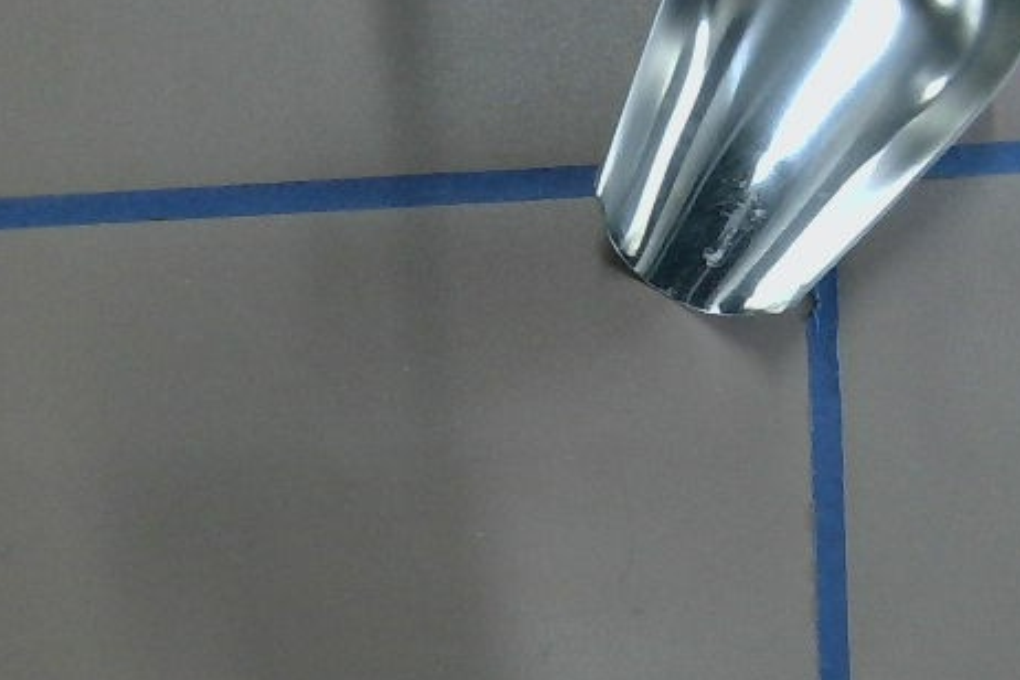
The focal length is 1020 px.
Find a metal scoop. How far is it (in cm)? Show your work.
Pixel: (829, 45)
Opposite edges: (653, 32), (952, 140)
Size in the image = sqrt((952 - 653)^2 + (140 - 32)^2) = 318 px
Physical size: about 9.1 cm
Depth = focal length * physical size / size in the image = 1020 * 9.1 / 318 = 29.2 cm
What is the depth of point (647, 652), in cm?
33.1
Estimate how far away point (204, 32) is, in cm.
32.3
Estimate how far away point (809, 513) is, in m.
0.326
